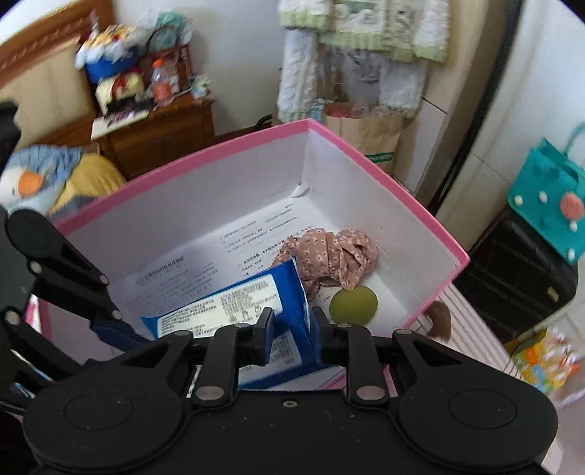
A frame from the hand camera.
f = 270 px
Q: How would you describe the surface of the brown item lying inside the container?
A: It looks crumpled and wrinkled.
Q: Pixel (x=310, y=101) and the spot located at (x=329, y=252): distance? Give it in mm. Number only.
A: 723
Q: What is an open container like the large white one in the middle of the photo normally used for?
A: It is normally used for holding or storing things.
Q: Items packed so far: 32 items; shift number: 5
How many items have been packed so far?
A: 32 items
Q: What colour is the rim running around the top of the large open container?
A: The rim is pink.
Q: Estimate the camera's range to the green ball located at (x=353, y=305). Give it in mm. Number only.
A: 215
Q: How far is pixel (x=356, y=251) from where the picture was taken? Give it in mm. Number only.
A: 211
